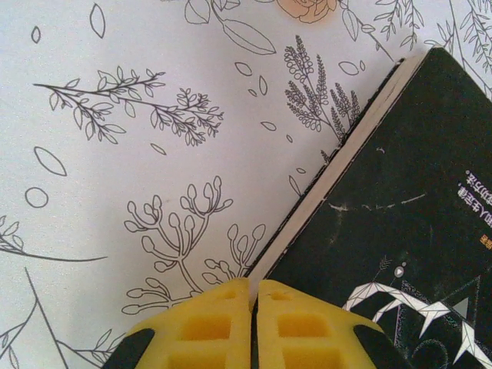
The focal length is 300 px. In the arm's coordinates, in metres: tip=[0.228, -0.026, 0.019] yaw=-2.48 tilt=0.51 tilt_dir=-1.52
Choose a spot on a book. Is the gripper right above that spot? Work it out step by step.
Book: pixel (385, 240)
Spot straight below the gripper: (242, 280)
Error right in the picture ≈ 0.047 m
Error up in the picture ≈ 0.014 m
Picture right, in the arm's axes = (cos(yaw), sin(yaw)) = (cos(-2.48), sin(-2.48)) = (-0.789, -0.614)
Picture up, in the arm's axes = (-sin(yaw), cos(yaw)) = (0.614, -0.789)
Move = error right × picture right + error up × picture up = 0.047 × (-0.789, -0.614) + 0.014 × (0.614, -0.789) = (-0.028, -0.040) m
New position = tip + move = (0.228, -0.026) + (-0.028, -0.040) = (0.200, -0.066) m
Distance to move = √((-0.028)² + (-0.040)²) = 0.049 m
Lined up (within 0.02 m)? 0.049 ≥ 0.02, so no
